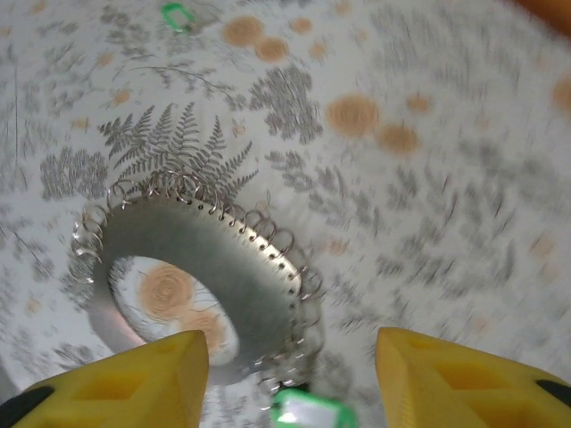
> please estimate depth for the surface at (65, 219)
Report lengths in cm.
27.8 cm from the camera.
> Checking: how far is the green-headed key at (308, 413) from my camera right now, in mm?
About 202 mm.
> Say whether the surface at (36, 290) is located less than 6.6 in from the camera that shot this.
No
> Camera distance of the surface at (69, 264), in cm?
Somewhere near 26.1 cm.
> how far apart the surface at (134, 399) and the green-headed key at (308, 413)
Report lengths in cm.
Best guess: 16.9 cm.
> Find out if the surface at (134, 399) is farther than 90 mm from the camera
No
